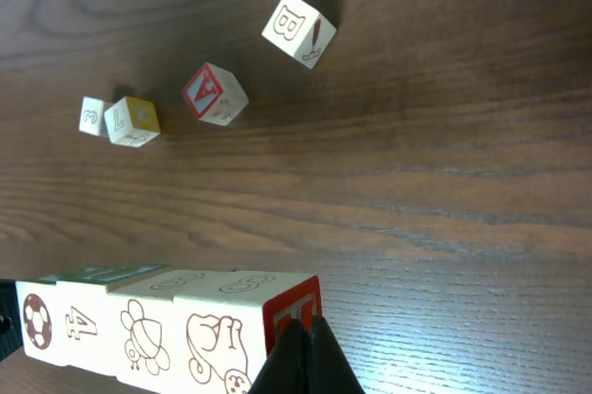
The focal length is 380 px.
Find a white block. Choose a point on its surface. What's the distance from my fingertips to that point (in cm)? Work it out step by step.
Where the fingertips would meet: pixel (295, 349), depth ≈ 9.5 cm
White block: pixel (215, 95), depth ≈ 26.3 cm
Ahead = object depth - fingertip depth = 26.3 - 9.5 = 16.8 cm
Right of the fingertips ≈ -5.6 cm
Down from the fingertips ≈ -11.4 cm
Distance = √(ahead² + right² + down²) = √(16.8² + (-5.6)² + (-11.4)²) = 21.1 cm
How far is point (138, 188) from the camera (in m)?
0.347
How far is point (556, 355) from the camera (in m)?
0.197
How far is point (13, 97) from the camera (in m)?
0.449
